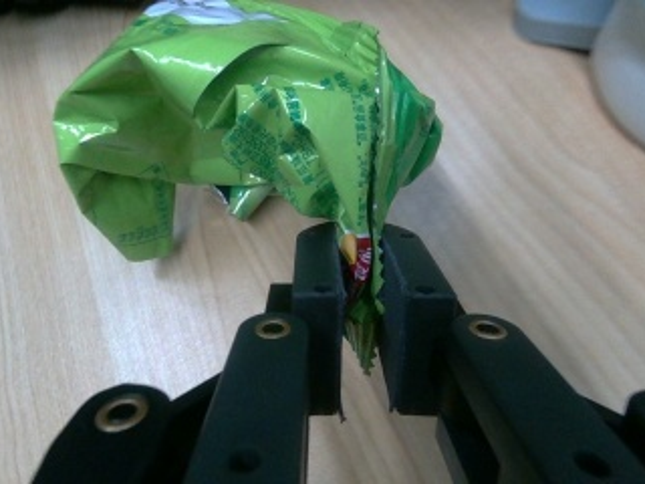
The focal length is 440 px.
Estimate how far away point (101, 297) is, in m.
0.150
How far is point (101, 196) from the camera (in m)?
0.113
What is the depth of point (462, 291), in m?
0.141
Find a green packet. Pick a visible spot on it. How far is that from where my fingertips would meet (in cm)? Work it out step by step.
Where the fingertips would meet: pixel (344, 267), depth ~ 11.2 cm
Green packet: pixel (246, 95), depth ~ 8.8 cm
Ahead = object depth - fingertip depth = 8.8 - 11.2 = -2.4 cm
Right of the fingertips ~ -2.2 cm
Down from the fingertips ~ -3.6 cm
Total distance = sqrt(ahead**2 + right**2 + down**2) = sqrt((-2.4)**2 + (-2.2)**2 + (-3.6)**2) = 4.9 cm
